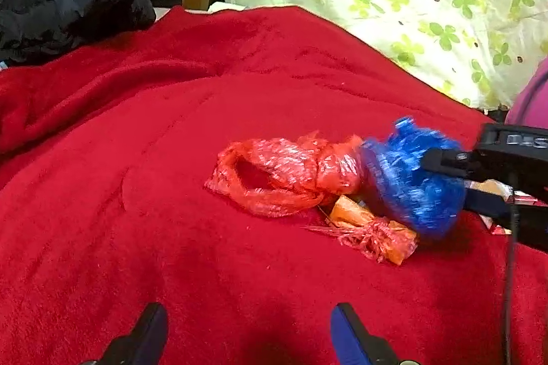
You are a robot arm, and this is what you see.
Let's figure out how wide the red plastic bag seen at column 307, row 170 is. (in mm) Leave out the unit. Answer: 57
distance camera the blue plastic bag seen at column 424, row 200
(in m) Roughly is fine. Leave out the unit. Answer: 0.19
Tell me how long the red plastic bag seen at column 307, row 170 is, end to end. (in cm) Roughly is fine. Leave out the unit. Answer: 12
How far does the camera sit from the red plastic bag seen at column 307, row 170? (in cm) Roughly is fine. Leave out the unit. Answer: 21
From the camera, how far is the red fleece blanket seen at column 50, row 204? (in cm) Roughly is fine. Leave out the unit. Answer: 21
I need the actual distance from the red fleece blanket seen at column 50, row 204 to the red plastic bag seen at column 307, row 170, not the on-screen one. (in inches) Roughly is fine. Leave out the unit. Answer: 8
